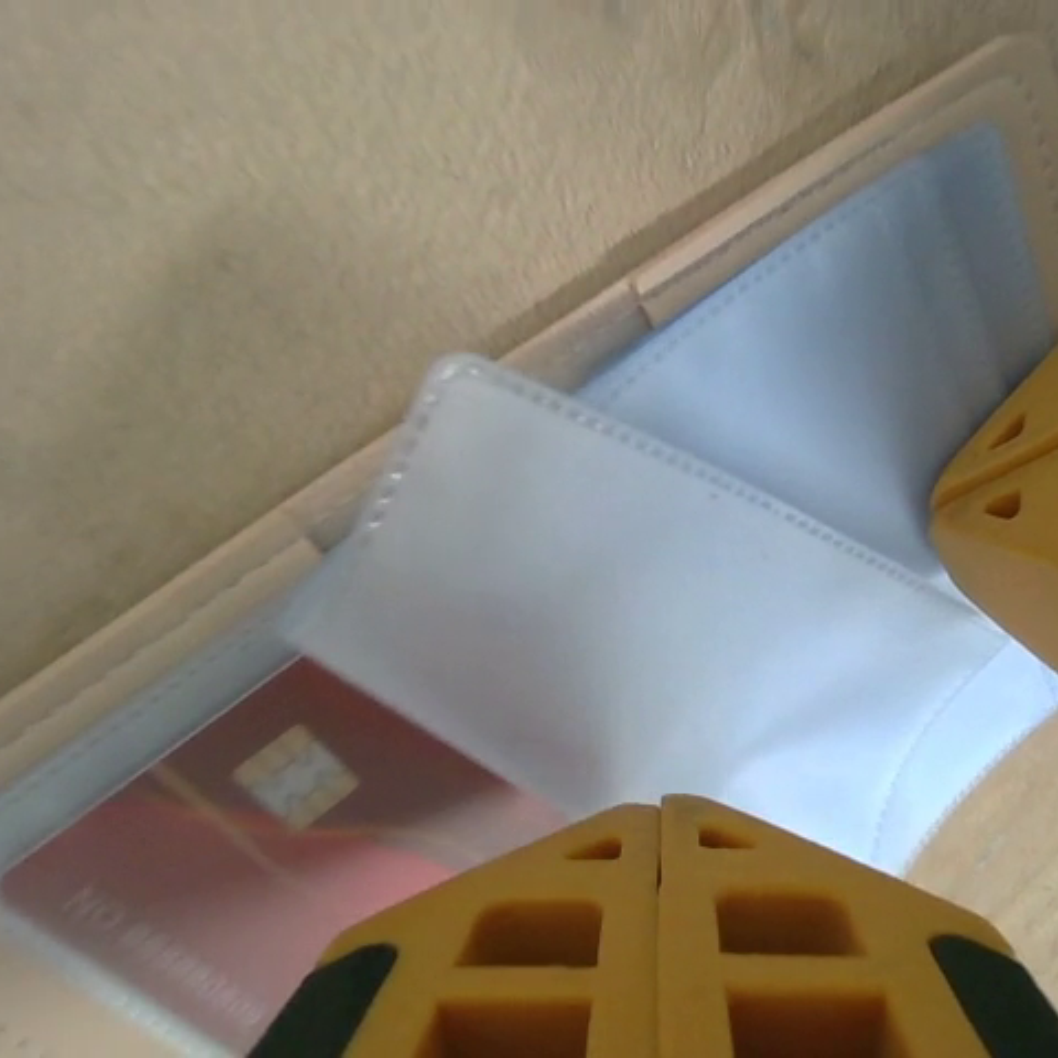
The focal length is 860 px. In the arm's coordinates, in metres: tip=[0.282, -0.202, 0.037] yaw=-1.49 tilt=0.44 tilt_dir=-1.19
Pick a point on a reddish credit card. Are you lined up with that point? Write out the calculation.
Reddish credit card: at (307, 810)
Going straight down, the gripper lands at: (606, 764)
Offset right in the picture ~ -0.034 m
Offset up in the picture ~ 0.003 m
Picture right, in the arm's axes = (cos(yaw), sin(yaw)) = (cos(-1.49), sin(-1.49)) = (0.081, -0.997)
Picture up, in the arm's axes = (-sin(yaw), cos(yaw)) = (0.997, 0.081)
Move = offset right * picture right + offset up * picture up = -0.034 * (0.081, -0.997) + 0.003 * (0.997, 0.081) = (0.000, 0.034) m
Target = tip + move = (0.282, -0.202) + (0.000, 0.034) = (0.282, -0.168) m
Length of the move = sqrt(0.000**2 + 0.034**2) = 0.034 m
Lined up (within 0.02 m)? 0.034 >= 0.02, so no
